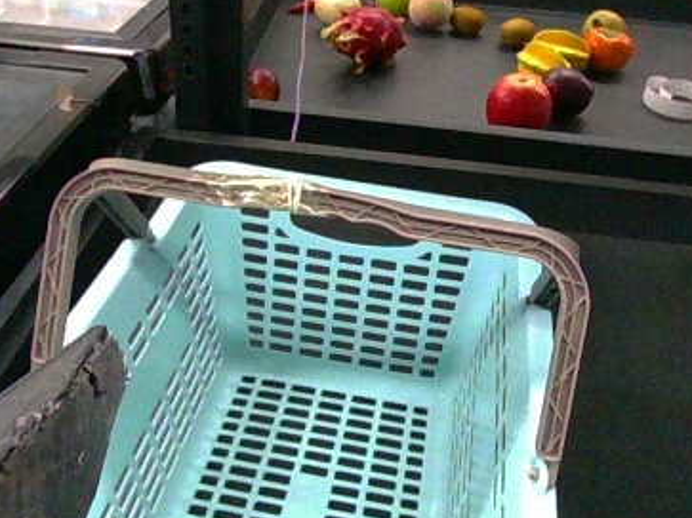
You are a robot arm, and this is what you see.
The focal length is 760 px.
[INFO] the surface at (382, 208) depth from viewpoint: 366 mm.
[INFO] estimated 3D distance, the surface at (506, 471) to the surface at (346, 492): 208 mm.
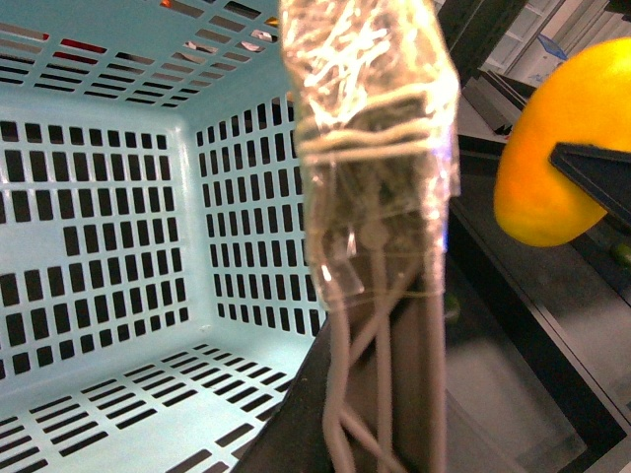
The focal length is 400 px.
[INFO] the surface at (115, 94) depth from viewpoint: 278 mm.
[INFO] estimated 3D distance, the surface at (290, 446) to the surface at (497, 358): 808 mm.
